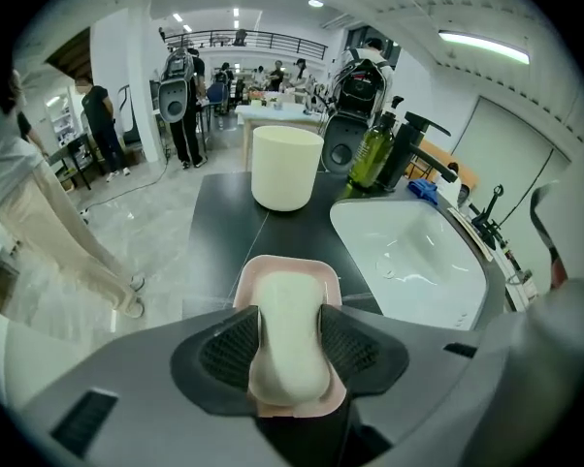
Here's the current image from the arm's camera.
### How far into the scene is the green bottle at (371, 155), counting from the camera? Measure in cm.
24.3 centimeters

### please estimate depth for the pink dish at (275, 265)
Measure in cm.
14.2 centimeters

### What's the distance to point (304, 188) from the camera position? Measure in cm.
18.2 centimeters

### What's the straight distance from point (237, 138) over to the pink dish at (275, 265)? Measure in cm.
292.6 centimeters

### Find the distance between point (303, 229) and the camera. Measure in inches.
7.7 inches

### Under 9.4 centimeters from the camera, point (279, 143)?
No

